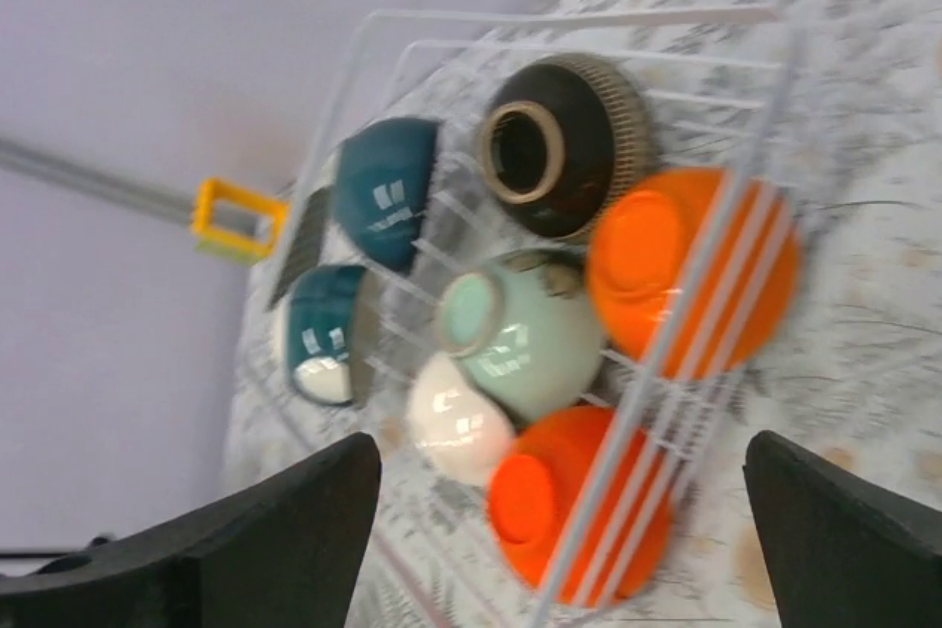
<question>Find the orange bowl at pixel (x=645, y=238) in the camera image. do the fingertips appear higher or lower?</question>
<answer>Lower</answer>
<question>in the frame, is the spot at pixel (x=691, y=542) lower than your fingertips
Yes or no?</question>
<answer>Yes</answer>
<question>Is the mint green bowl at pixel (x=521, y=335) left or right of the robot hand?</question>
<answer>Left</answer>
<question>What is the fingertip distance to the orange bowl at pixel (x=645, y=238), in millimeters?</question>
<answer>184 millimeters</answer>
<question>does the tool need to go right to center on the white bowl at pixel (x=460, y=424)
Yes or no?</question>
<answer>No</answer>
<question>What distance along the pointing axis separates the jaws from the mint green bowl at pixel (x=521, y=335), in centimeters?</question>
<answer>16.2 centimeters</answer>
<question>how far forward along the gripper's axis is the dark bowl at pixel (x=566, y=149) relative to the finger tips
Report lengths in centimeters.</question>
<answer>22.1 centimeters</answer>
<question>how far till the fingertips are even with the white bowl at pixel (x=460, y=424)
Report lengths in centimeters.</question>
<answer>13.3 centimeters</answer>
